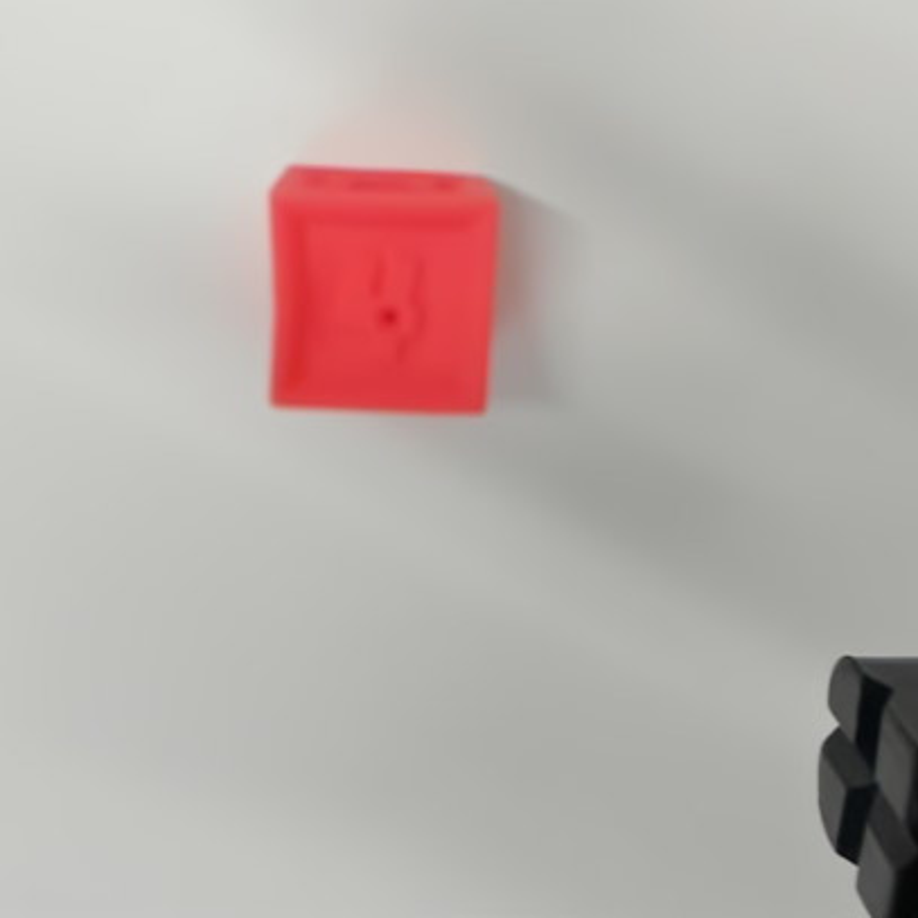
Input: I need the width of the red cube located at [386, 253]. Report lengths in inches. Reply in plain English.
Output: The width of the red cube located at [386, 253] is 2.0 inches.
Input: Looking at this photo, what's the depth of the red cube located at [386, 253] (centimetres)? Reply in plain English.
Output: The camera is separated from the red cube located at [386, 253] by 27.1 centimetres.
